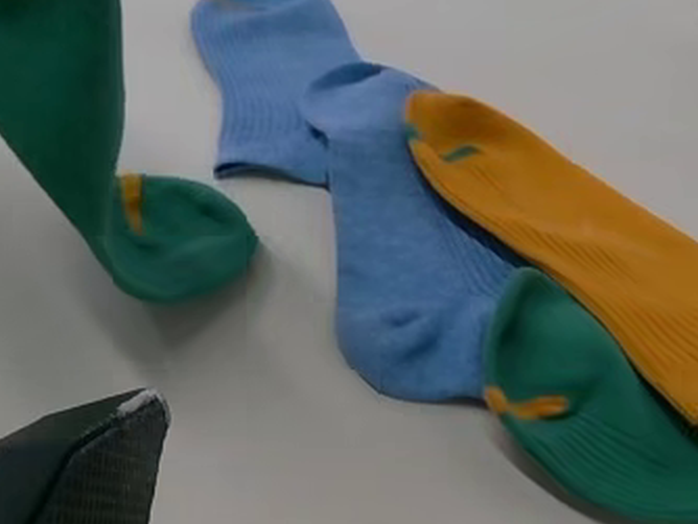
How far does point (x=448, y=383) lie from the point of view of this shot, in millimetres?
241
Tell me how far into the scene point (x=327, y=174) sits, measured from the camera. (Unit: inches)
13.0
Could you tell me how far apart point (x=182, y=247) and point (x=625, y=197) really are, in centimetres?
17.0
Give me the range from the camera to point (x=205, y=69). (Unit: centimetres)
40.7
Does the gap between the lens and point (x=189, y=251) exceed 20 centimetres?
yes
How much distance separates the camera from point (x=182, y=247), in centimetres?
28.0
